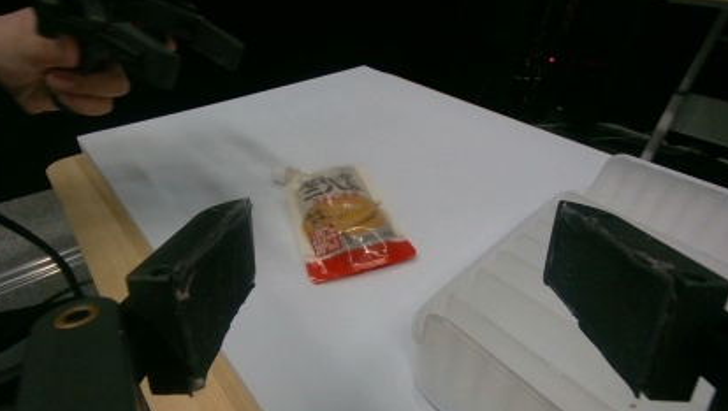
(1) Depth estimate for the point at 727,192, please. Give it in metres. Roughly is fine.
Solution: Roughly 0.26 metres from the viewpoint.
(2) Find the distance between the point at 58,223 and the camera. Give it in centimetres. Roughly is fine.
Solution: About 133 centimetres from the camera.
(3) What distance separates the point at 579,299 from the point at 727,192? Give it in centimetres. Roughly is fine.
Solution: ~27 centimetres
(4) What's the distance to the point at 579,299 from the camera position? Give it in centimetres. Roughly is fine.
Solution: The depth is 9 centimetres.
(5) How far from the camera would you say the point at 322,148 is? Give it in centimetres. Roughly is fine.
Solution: Roughly 48 centimetres from the viewpoint.
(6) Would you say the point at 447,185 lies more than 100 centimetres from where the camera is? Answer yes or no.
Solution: no
